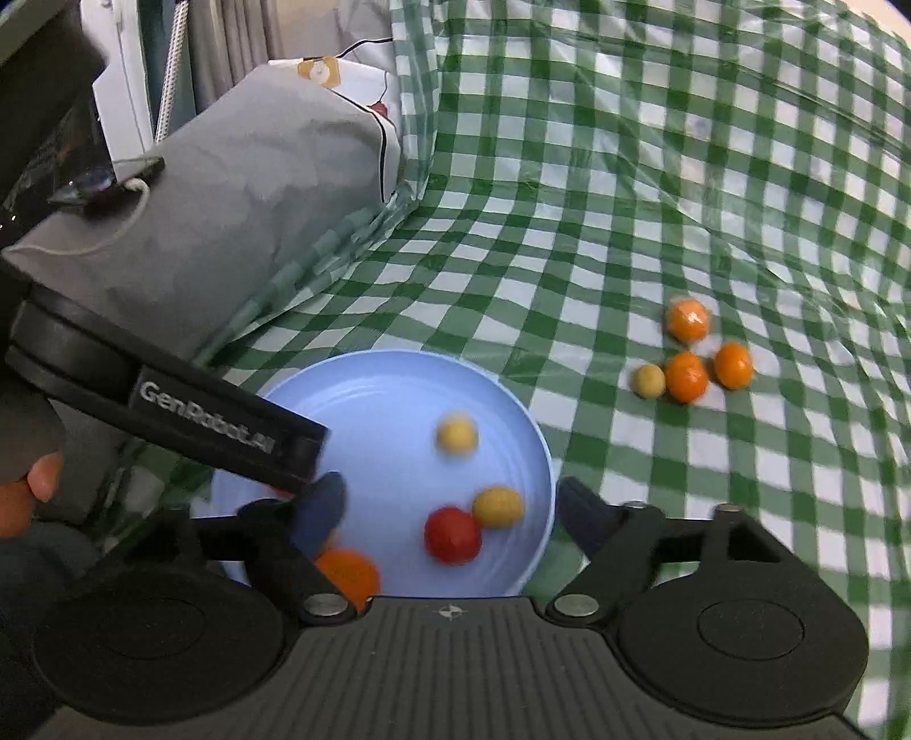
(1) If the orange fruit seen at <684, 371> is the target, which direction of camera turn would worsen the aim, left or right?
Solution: left
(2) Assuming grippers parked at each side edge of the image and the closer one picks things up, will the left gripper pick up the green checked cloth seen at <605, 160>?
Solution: no
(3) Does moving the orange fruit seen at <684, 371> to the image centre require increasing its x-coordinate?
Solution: no
